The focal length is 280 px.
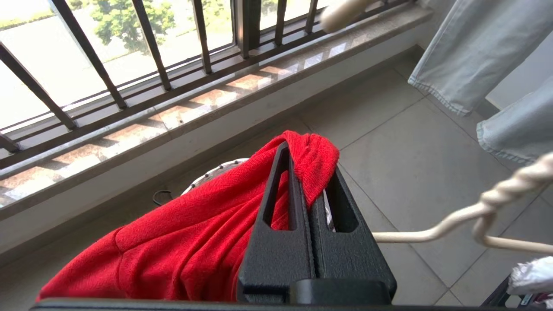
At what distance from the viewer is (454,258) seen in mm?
978

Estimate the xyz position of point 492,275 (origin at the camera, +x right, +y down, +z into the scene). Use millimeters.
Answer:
(743, 404, 961)

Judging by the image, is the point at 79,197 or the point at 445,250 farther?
the point at 445,250

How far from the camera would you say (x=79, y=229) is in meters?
0.916

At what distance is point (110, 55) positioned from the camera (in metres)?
0.692

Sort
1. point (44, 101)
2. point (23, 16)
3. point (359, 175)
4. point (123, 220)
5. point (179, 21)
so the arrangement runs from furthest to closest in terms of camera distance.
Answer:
point (359, 175) → point (123, 220) → point (179, 21) → point (44, 101) → point (23, 16)

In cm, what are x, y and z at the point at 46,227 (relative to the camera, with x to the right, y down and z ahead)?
(-67.8, 20.3, 81.7)

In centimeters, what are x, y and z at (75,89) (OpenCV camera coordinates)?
(-51.2, -17.6, 70.8)

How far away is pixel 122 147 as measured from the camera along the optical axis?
762 mm

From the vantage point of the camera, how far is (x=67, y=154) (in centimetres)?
73.6

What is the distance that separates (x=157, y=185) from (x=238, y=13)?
0.634 metres

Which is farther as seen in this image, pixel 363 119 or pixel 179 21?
pixel 363 119

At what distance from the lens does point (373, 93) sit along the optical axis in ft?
4.329

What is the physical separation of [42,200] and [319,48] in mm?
975

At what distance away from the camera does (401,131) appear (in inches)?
48.23

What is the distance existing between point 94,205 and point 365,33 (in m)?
1.149

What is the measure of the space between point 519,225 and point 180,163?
1284mm

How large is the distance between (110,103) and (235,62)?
0.374 meters

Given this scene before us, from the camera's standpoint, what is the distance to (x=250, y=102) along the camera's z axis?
3.026 ft

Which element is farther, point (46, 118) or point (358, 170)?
point (358, 170)

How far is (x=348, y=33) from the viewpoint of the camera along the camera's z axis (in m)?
1.093

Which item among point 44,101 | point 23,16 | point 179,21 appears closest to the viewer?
point 23,16

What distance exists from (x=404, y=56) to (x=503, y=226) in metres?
0.887
